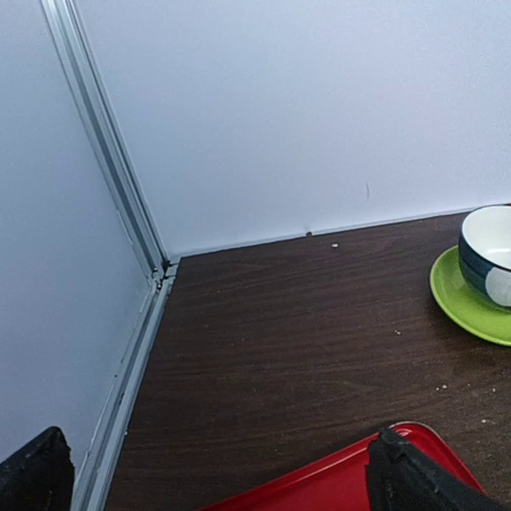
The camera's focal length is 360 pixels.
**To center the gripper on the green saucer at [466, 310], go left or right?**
Right.

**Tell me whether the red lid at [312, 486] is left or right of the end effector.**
Right.

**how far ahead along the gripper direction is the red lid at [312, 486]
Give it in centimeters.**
Approximately 5.8 centimeters.

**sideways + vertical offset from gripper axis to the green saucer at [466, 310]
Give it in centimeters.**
Right by 21.7 centimeters, then down by 5.5 centimeters.

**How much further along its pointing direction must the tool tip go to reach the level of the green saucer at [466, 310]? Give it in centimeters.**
Approximately 16.1 centimeters.

